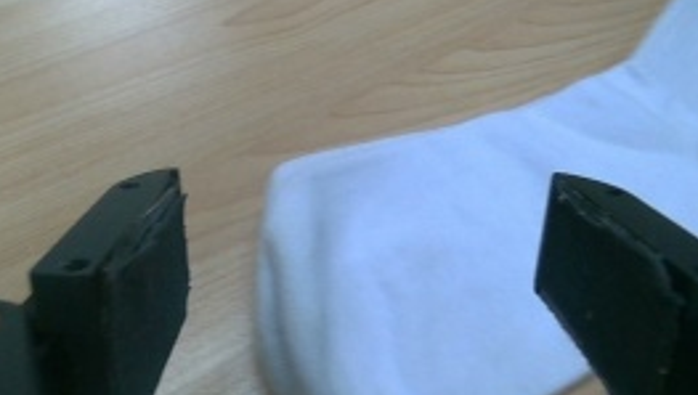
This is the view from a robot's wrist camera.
**Question:** How far back from the lens is point <410, 340>?
**Answer:** 14.4 centimeters

**Question:** Of point <144, 271> and point <362, 359>, is the latter farther from the camera?
**Answer:** Yep

**Question:** I need to know which of point <253, 377> and point <72, 59> is farther from the camera.
**Answer:** Point <72, 59>

**Question:** Point <176, 62> and point <128, 316>: which is further from the camera?
**Answer:** Point <176, 62>

